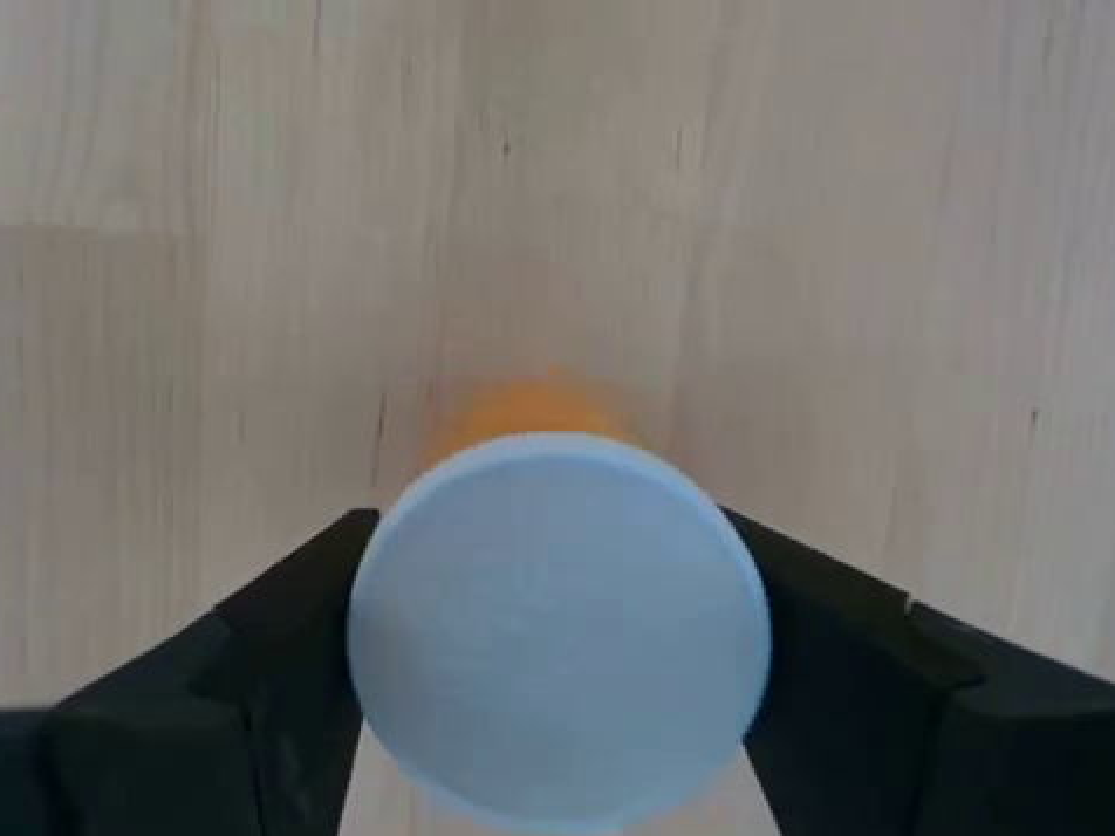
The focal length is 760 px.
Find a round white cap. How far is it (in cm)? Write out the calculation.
Pixel: (558, 619)
Edges: (347, 633), (769, 633)
Apparent size = 769 - 347 = 422 px
Physical size ≈ 4.2 cm
Distance from the camera = focal length * physical size / apparent size = 760 * 4.2 / 422 = 7.6 cm
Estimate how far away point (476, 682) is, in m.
0.075
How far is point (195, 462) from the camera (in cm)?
15.3
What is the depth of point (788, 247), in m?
0.143
